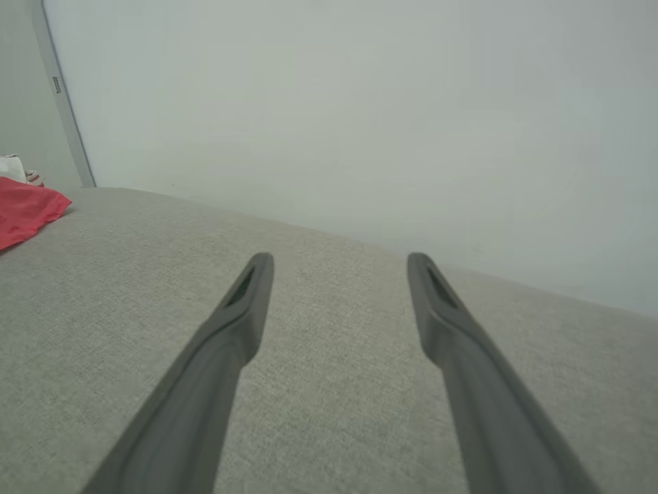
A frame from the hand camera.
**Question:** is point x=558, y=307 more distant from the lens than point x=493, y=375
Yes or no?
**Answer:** yes

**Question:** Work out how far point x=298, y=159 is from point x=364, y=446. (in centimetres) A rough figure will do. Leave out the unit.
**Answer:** 49

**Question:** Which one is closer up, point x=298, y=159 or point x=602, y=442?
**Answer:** point x=602, y=442

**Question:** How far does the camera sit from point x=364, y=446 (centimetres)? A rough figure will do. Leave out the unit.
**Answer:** 15

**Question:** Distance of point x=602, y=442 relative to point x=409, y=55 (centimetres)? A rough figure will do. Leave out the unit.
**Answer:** 44

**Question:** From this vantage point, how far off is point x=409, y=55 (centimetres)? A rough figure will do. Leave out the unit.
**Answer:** 42

